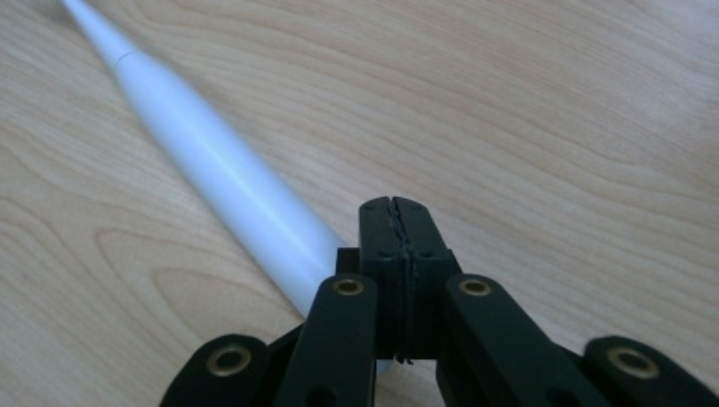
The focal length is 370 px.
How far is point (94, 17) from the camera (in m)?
0.169
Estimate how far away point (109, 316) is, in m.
0.125
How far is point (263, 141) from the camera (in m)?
0.152
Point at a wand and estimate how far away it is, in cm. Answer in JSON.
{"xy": [221, 170], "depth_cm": 13.2}
